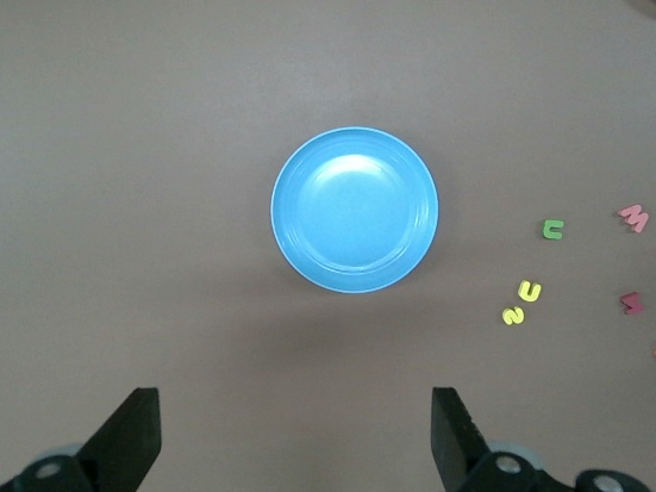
For a straight-on approach to the blue plate located at (353, 210), what lateral and vertical repositioning does the gripper need first (centimetres)? Answer: 4.2 cm to the right; 4.3 cm up
How much reach is still needed along the approach axis to get level with the blue plate located at (353, 210) (centimetres)? Answer: 40.5 cm
